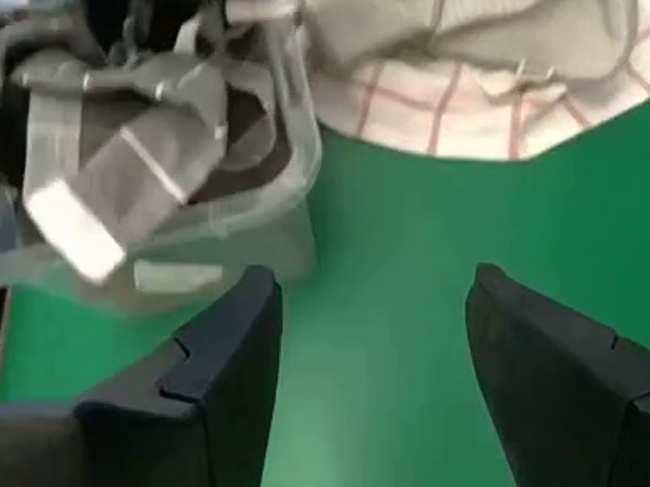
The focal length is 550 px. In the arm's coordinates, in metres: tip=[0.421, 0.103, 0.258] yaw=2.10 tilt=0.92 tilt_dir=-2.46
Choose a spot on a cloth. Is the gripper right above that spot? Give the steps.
Cloth: pixel (495, 32)
Where the gripper would land: (427, 454)
Gap right in the picture ≈ 0.079 m
Gap up in the picture ≈ 0.276 m
Picture right, in the arm's axes = (cos(yaw), sin(yaw)) = (cos(2.10), sin(2.10)) = (-0.505, 0.863)
Picture up, in the arm's axes = (-sin(yaw), cos(yaw)) = (-0.863, -0.505)
Move = gap right × picture right + gap up × picture up = 0.079 × (-0.505, 0.863) + 0.276 × (-0.863, -0.505) = (-0.278, -0.071) m
New position = tip + move = (0.421, 0.103) + (-0.278, -0.071) = (0.143, 0.032) m
Length of the move = √((-0.278)² + (-0.071)²) = 0.287 m
Lined up (within 0.02 m)? 0.287 ≥ 0.02, so no
